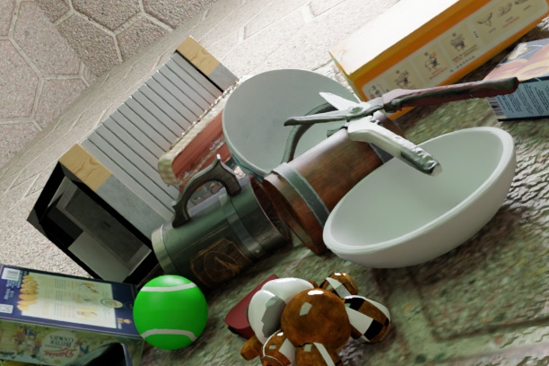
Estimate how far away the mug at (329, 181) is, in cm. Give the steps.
Edges: (372, 145), (304, 245)
Real span ~ 10.5 cm
Apparent span = sqrt((372 - 304)**2 + (245 - 145)**2) = 121 px
Focal length ~ 820 px
Depth = focal length * real span / apparent span = 820 * 10.5 / 121 = 71.2 cm
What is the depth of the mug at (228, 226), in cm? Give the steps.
Edges: (164, 273), (268, 205)
Real span ~ 11.5 cm
Apparent span = sqrt((268 - 164)**2 + (273 - 205)**2) = 124 px
Depth = focal length * real span / apparent span = 820 * 11.5 / 124 = 76.0 cm
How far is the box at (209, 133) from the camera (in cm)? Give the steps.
Edges: (250, 76), (158, 171)
Real span ~ 14.0 cm
Apparent span = sqrt((250 - 158)**2 + (171 - 76)**2) = 132 px
Depth = focal length * real span / apparent span = 820 * 14.0 / 132 = 87.0 cm
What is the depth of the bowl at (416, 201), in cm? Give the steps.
Edges: (327, 247), (515, 150)
Real span ~ 15.4 cm
Apparent span = sqrt((515 - 327)**2 + (247 - 150)**2) = 212 px
Depth = focal length * real span / apparent span = 820 * 15.4 / 212 = 59.6 cm
